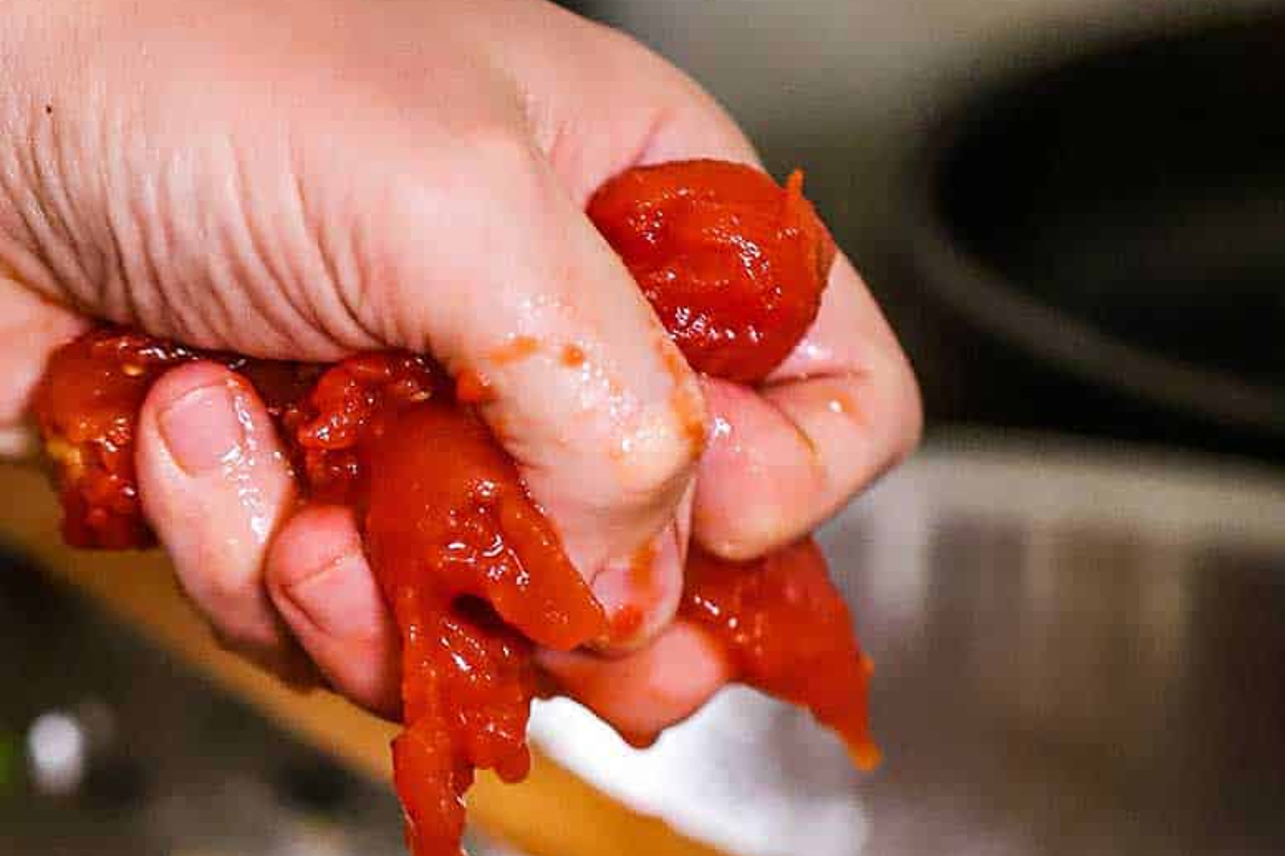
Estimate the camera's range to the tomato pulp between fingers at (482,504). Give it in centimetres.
I'd say 41.4 cm.
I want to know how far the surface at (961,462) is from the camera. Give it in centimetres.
61.2 cm.
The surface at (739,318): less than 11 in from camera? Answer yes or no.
no
